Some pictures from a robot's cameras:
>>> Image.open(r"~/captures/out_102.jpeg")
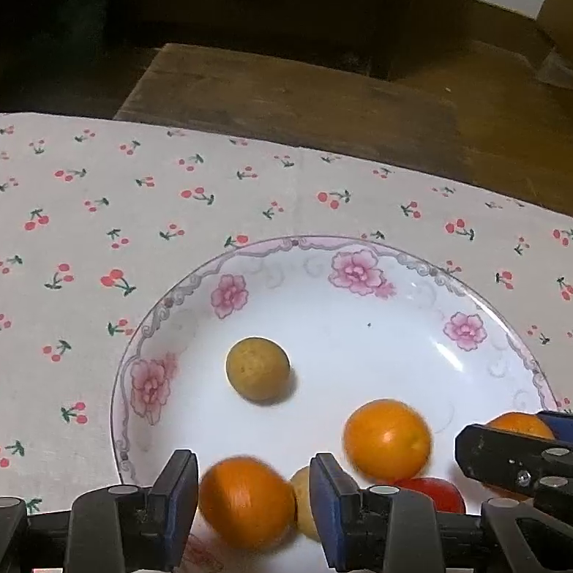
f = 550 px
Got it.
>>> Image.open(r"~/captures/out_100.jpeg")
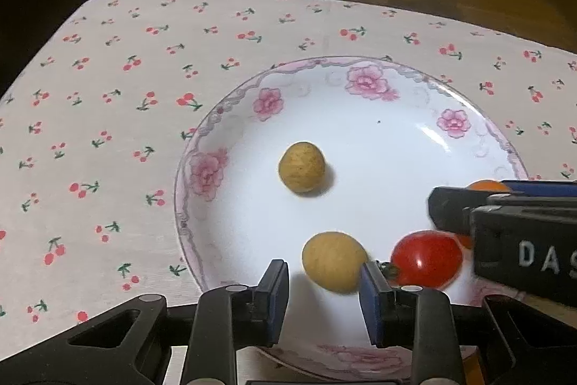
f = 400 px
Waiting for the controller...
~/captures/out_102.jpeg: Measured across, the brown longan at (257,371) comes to 26 mm.
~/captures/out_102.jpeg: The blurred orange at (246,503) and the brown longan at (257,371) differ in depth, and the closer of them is the blurred orange.
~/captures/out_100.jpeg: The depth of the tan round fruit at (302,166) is 200 mm.
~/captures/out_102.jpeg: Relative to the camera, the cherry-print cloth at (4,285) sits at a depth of 256 mm.
